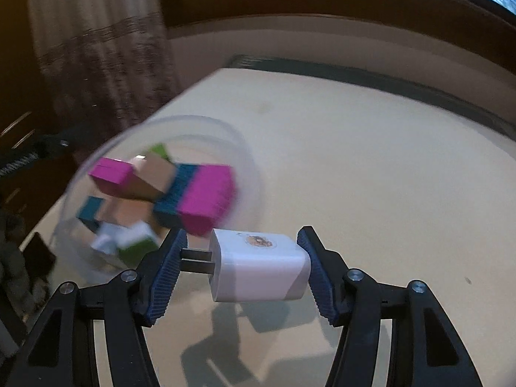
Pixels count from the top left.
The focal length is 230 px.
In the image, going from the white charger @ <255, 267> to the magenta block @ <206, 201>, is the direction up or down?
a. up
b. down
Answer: a
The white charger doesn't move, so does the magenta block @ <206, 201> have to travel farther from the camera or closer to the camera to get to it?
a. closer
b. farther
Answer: a
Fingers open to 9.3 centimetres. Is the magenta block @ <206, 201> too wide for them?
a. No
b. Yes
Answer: a
